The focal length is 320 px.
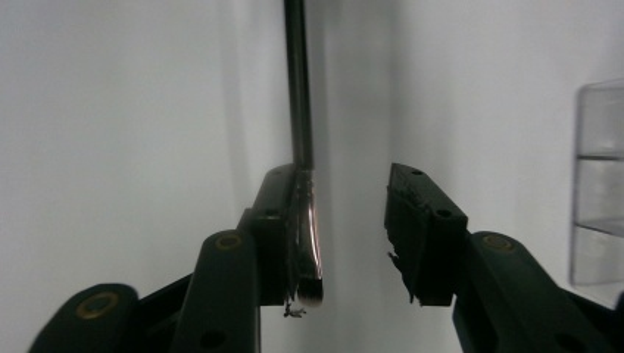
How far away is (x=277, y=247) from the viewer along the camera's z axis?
0.247 ft

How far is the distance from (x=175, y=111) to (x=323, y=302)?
0.124m

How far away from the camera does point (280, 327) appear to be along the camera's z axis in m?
0.170

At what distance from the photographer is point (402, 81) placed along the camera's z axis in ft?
0.559

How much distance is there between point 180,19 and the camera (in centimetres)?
14.9

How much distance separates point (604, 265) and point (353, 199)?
15.7 centimetres

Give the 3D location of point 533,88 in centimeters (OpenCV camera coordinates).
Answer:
(12.9, -5.1, 18.5)

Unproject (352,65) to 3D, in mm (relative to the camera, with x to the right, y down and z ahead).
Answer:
(21, -57, 165)

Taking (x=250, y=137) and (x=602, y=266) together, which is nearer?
(x=250, y=137)

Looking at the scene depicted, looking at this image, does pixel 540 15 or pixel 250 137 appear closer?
pixel 250 137

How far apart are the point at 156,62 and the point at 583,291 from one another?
275 mm

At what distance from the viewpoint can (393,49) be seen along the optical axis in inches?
6.61

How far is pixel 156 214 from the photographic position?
6.08 inches

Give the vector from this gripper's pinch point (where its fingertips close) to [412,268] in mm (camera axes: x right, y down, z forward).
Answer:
(17, 17, -32)

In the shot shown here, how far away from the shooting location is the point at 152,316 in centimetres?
6.3

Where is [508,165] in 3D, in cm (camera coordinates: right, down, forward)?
(11.5, -0.6, 18.6)

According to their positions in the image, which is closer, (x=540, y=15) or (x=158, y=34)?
(x=158, y=34)

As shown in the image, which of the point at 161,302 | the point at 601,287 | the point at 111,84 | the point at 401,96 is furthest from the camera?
the point at 601,287

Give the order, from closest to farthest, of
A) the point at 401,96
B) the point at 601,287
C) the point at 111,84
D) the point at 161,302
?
the point at 161,302 → the point at 111,84 → the point at 401,96 → the point at 601,287

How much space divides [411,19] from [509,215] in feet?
0.414

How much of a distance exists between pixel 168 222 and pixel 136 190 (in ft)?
0.070

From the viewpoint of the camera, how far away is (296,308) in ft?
0.560

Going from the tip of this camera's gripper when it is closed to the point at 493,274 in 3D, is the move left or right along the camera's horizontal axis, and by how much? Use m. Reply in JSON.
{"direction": "right", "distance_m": 0.025}

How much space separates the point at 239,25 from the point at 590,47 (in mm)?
204

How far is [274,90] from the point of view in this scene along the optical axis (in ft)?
0.522

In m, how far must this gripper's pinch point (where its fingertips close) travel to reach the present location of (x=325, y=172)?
0.055

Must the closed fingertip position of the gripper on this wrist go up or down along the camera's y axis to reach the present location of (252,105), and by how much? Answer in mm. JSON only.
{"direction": "up", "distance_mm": 42}
